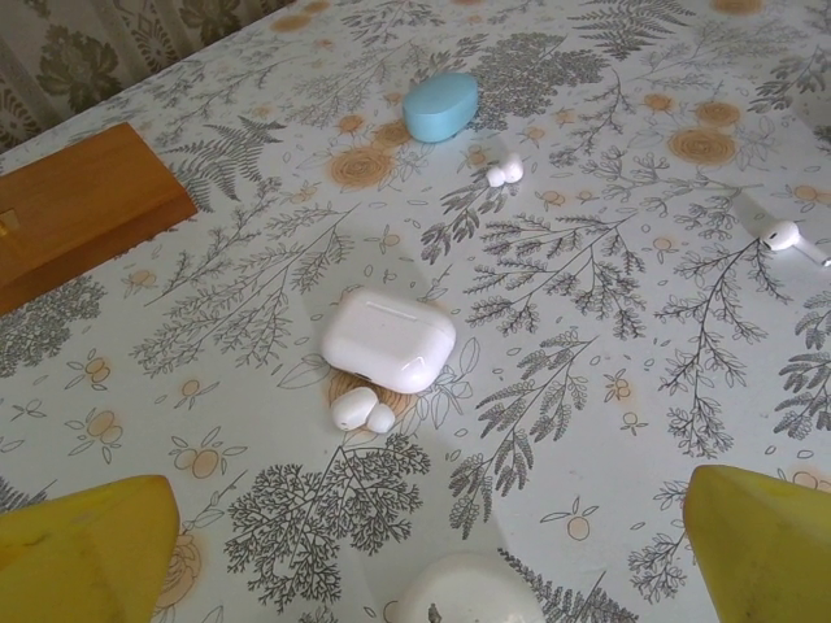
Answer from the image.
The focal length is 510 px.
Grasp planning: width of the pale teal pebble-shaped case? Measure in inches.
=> roughly 2.1 in
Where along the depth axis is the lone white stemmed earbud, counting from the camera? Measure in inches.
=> roughly 10.0 in
